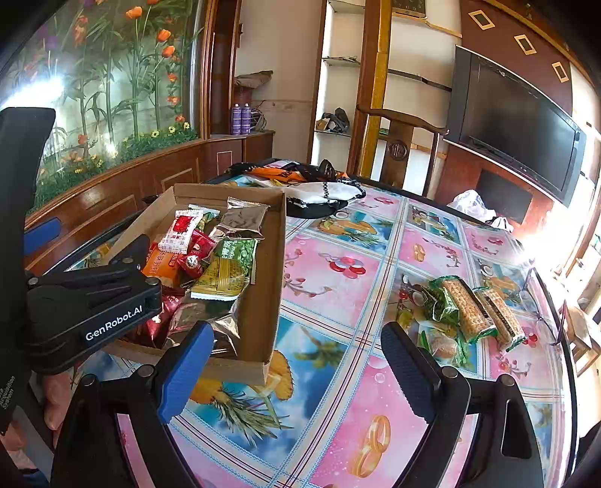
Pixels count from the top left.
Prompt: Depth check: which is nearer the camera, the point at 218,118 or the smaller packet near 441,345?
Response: The smaller packet near 441,345 is in front.

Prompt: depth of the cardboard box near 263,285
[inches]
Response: Estimated at 9.7 inches.

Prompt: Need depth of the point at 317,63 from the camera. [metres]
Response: Maybe 1.024 metres.

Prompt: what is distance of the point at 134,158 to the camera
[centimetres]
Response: It's about 84.8 centimetres away.

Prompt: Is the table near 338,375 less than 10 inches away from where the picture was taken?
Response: yes

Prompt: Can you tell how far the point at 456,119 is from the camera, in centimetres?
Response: Roughly 93.7 centimetres.

